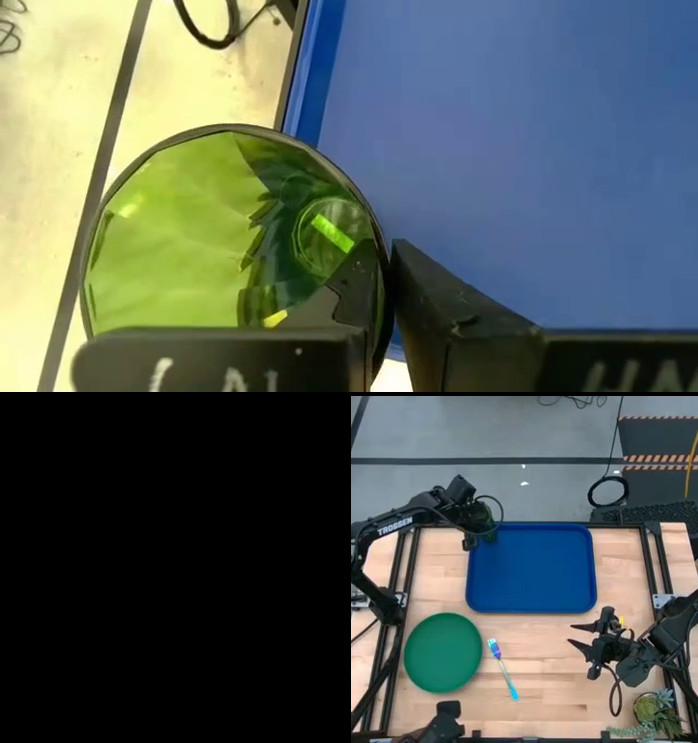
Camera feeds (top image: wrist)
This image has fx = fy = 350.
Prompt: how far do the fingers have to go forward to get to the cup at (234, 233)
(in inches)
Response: That'd be 1.0 in.

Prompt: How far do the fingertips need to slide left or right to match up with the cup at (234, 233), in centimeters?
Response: Best guess: 5.4 cm left.

